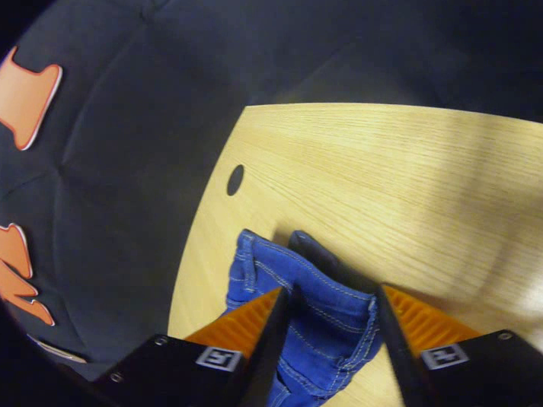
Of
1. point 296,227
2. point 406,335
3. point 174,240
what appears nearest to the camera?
point 406,335

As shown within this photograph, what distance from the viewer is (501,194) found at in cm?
9.0

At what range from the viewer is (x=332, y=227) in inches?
7.73

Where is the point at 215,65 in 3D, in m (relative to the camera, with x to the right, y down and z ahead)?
(-0.115, -0.271, 0.364)

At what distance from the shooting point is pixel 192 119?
40.2cm

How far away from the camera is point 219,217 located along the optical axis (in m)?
0.389

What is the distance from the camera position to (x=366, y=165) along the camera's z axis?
18.3 cm

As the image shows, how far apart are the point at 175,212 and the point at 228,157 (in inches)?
6.62

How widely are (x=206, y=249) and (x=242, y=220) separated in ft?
0.419

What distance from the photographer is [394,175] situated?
0.520 feet

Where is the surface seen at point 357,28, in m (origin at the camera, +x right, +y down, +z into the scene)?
(0.114, -0.308, 0.267)

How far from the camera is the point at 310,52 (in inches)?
13.13

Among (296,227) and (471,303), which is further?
(296,227)

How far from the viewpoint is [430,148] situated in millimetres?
138

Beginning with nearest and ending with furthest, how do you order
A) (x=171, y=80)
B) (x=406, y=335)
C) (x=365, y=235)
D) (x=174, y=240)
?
1. (x=406, y=335)
2. (x=365, y=235)
3. (x=171, y=80)
4. (x=174, y=240)

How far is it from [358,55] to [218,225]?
0.393m

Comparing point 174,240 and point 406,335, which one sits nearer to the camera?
point 406,335

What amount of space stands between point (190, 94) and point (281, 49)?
0.181 m

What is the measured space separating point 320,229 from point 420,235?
0.301ft

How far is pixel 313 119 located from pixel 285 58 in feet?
0.660

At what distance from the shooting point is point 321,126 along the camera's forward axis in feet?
0.813

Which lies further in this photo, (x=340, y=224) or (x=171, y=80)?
(x=171, y=80)

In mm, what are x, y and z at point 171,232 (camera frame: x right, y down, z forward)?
(-214, 70, 485)
